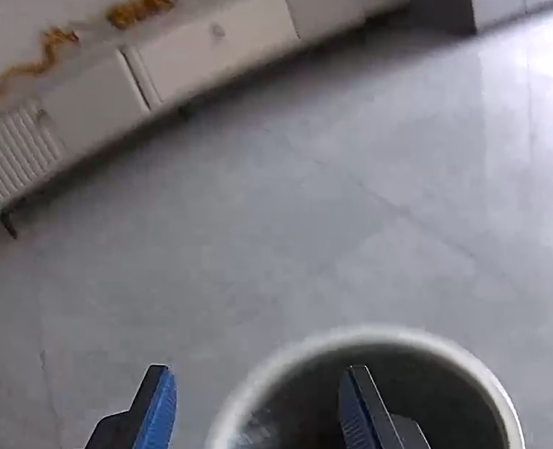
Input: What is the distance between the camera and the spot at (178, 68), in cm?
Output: roughly 139.5cm
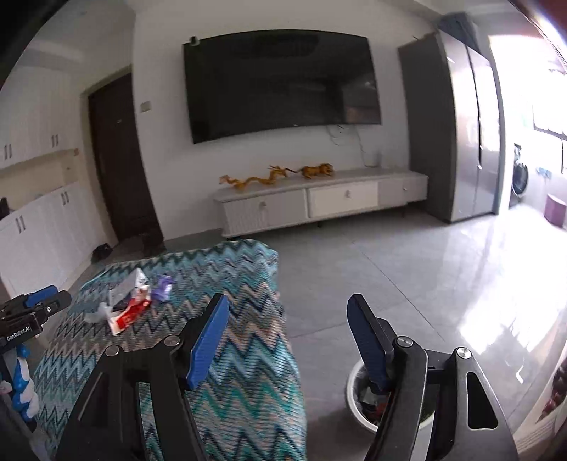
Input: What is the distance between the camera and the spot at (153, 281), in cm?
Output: roughly 48.5cm
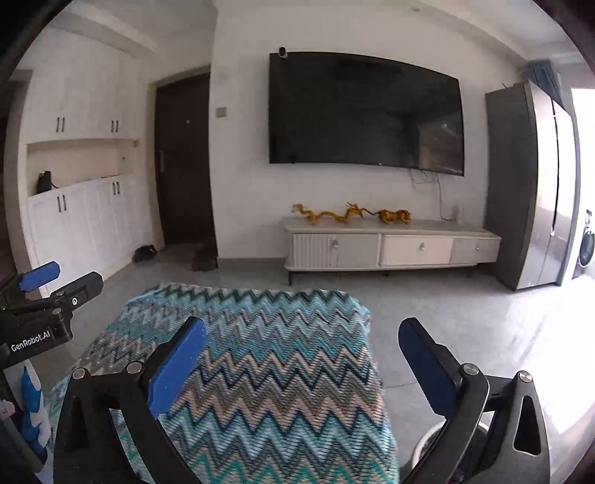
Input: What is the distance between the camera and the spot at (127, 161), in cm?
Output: roughly 188.3cm
